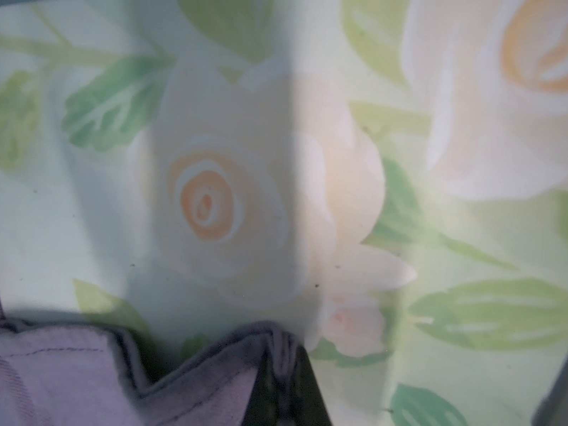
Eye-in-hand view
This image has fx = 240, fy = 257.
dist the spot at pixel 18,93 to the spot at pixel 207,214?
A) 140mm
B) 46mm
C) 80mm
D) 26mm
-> C
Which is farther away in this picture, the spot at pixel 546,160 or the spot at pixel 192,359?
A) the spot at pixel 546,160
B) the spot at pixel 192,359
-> B
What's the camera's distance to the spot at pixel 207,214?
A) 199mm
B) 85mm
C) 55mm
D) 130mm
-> B
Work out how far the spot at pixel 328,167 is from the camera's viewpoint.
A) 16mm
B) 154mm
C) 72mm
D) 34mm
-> C
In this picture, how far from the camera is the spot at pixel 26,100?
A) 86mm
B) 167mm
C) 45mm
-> A
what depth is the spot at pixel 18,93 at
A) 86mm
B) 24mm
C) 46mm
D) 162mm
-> A
